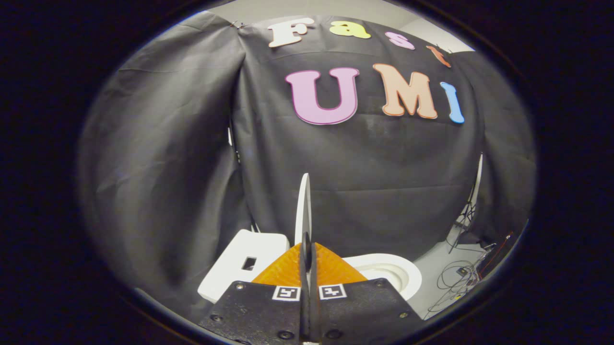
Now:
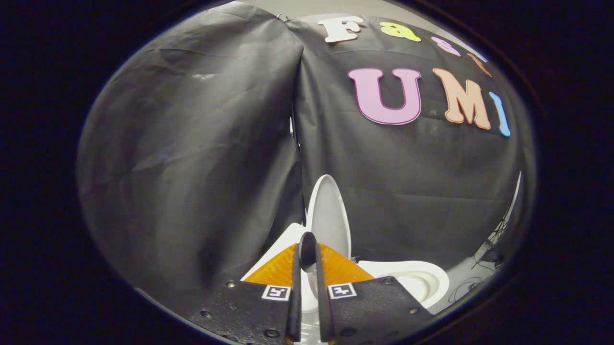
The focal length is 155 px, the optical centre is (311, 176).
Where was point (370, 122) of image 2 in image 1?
[306, 124]
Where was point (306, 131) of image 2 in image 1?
[242, 140]
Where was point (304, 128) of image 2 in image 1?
[240, 136]
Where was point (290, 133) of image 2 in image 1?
[229, 142]
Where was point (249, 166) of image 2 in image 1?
[189, 179]
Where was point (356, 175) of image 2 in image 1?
[295, 178]
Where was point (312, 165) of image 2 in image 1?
[249, 172]
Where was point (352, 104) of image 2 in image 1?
[289, 108]
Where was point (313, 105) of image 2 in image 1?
[249, 113]
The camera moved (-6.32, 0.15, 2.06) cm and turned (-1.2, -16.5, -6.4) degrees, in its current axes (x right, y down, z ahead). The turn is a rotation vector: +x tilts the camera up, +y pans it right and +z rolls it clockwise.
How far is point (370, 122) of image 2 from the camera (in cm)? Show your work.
In image 1: (306, 124)
Lens distortion: too large to triangulate
Depth ≈ 51.8 cm
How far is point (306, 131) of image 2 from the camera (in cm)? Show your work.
In image 1: (242, 140)
Lens distortion: too large to triangulate
Depth ≈ 56.2 cm
